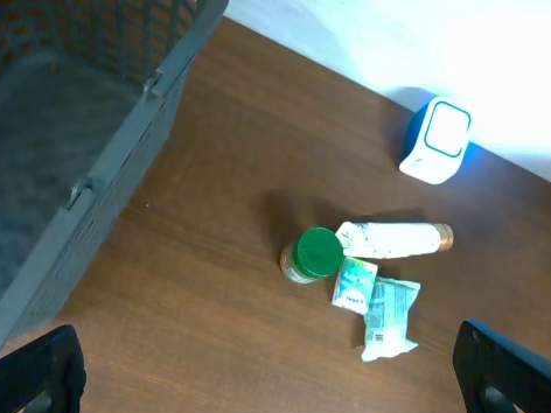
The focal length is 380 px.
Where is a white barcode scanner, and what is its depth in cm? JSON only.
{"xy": [437, 140], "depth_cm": 63.9}
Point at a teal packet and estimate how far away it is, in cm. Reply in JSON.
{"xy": [356, 275], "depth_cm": 56.1}
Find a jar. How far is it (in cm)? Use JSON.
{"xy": [312, 257], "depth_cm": 50.1}
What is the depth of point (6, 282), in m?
0.461
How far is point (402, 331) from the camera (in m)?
0.542
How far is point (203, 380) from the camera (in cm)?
49.4
